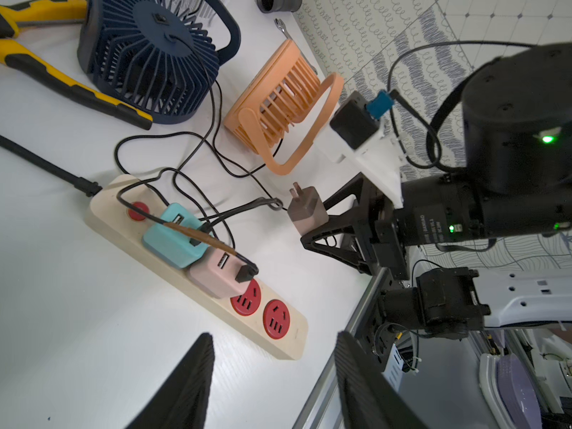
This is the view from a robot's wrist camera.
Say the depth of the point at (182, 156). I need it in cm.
27.9 cm
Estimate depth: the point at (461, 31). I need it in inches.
19.6 in
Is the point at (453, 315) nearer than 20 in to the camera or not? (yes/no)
yes
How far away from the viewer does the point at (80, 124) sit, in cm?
21.6 cm
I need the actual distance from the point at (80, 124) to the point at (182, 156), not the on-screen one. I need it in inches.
3.8 in
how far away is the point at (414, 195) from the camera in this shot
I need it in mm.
214 mm
